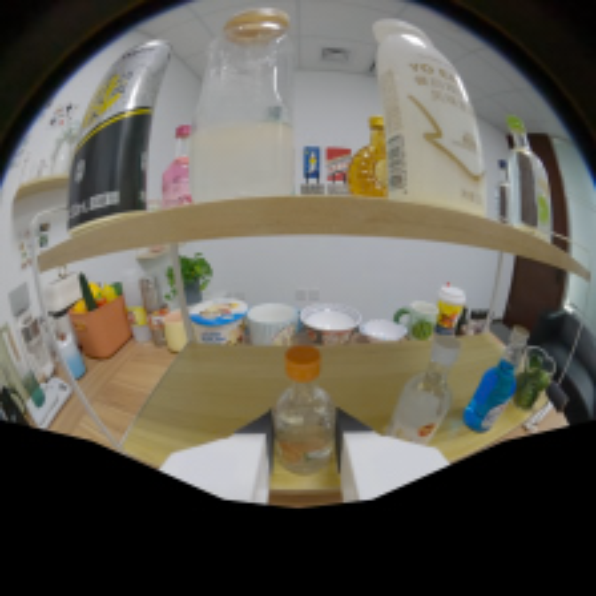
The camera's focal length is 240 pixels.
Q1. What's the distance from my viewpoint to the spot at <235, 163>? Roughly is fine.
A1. ~73mm

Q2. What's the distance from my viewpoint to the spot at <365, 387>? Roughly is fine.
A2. ~221mm

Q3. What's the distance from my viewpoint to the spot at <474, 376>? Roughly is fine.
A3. ~208mm

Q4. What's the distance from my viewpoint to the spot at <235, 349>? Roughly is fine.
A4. ~290mm

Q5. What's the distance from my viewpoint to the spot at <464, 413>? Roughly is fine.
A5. ~156mm

